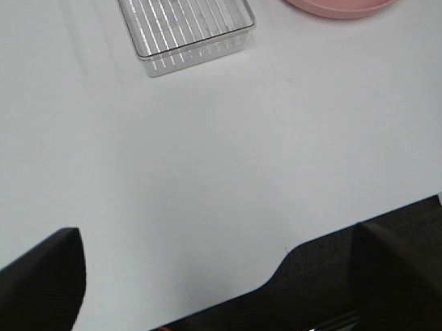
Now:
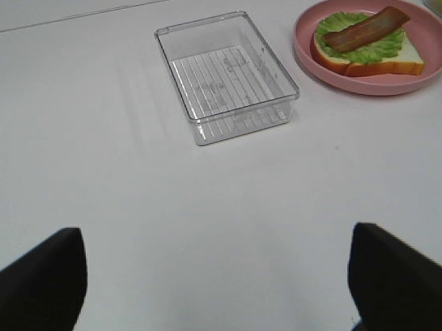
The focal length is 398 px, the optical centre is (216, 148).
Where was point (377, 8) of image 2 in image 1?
out of view
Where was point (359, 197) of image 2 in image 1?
[306, 134]
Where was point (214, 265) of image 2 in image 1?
[168, 207]
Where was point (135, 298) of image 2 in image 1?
[95, 239]
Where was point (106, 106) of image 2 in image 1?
[43, 24]
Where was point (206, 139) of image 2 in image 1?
[157, 70]
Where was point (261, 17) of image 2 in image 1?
out of view
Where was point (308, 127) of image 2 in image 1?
[264, 55]
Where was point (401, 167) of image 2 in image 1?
[349, 103]
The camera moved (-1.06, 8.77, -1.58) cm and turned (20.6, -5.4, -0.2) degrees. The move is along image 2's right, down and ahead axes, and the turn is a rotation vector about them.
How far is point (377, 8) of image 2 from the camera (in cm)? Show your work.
Same point in image 1: out of view, so can't triangulate
Depth ≈ 61.4 cm
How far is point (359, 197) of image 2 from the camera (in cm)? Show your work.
Same point in image 1: (306, 134)
Lens distortion: small
Corrected for the turn = (306, 134) rotated by (-20.6, 5.4, 0.2) degrees = (353, 284)
Shift in y = 284 - 197 = 87 px
Pixels from centre = 284 - 148 = 136 px
Depth = (focal length × move down - pixels from centre × move ahead) / shift = (398 × 8.77 - 136 × (-1.58)) / 87 = (3490.46 - (-214.88)) / 87 = 3705.34 / 87 = 42.6 cm
